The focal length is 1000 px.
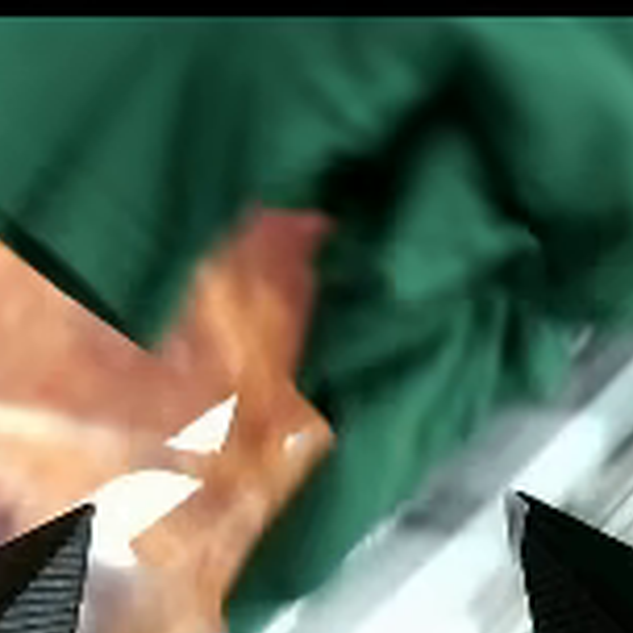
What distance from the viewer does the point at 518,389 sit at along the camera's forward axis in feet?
1.502

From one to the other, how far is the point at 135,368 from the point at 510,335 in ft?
0.630

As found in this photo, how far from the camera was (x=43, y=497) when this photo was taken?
29.1 cm

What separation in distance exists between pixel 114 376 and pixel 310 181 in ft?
0.299

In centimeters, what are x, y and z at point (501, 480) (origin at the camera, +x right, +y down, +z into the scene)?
(8.8, 7.8, 47.2)

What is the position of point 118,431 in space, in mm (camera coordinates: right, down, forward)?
(-61, 35, 305)

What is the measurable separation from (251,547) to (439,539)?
11.6cm

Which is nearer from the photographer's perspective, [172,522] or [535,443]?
[172,522]

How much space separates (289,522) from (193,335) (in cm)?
9.6

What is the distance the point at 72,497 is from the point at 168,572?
0.057 m

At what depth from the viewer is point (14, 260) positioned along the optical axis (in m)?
0.266

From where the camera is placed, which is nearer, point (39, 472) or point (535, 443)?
point (39, 472)

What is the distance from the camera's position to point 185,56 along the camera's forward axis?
279mm

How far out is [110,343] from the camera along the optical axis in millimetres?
294

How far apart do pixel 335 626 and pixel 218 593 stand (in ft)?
0.247

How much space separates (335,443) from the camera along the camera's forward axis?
1.231 ft

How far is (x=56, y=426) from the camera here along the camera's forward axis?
288 millimetres

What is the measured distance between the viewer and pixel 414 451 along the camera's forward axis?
0.405 m

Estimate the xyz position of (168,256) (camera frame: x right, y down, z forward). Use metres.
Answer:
(-0.044, -0.018, 0.298)

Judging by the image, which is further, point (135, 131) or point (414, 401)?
point (414, 401)

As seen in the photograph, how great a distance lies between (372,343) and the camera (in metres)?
0.368
